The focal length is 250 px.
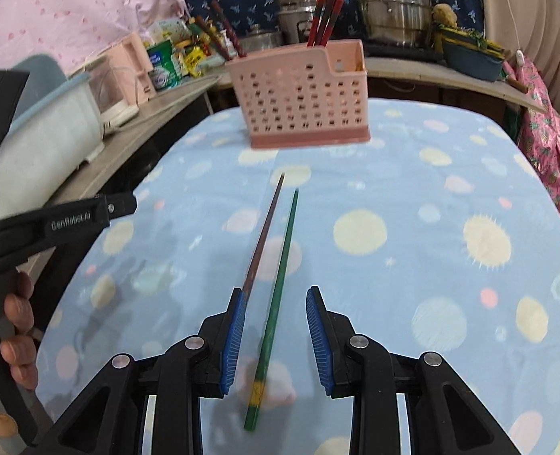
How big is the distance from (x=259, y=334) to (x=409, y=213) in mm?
183

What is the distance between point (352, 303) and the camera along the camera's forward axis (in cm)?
18.2

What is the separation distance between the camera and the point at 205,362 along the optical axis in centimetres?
6.9

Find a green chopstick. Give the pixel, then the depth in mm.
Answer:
(280,286), 205 mm

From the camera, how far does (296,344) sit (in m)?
0.169

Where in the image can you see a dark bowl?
(472,59)

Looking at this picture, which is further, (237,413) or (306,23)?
(306,23)

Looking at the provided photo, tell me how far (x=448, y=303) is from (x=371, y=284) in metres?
0.070

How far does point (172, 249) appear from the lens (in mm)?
262

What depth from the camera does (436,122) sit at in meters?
0.349

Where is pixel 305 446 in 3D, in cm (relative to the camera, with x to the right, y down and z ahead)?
(1.8, 14.4, 11.5)

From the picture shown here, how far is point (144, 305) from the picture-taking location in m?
0.217

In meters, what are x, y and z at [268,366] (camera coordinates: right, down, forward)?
(-0.008, 0.101, 0.161)

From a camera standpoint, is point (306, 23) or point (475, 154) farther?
point (306, 23)

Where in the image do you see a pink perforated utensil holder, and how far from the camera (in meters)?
(306,94), 0.293 meters

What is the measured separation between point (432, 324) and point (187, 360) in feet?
0.569

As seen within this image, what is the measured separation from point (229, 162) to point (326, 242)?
21.2 cm

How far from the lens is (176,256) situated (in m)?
0.253

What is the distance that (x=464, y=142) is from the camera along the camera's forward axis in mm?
296

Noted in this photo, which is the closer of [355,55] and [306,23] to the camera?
[355,55]

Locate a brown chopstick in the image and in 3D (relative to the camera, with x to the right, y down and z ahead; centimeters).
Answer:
(264, 234), at (-1.6, 0.7, 24.8)
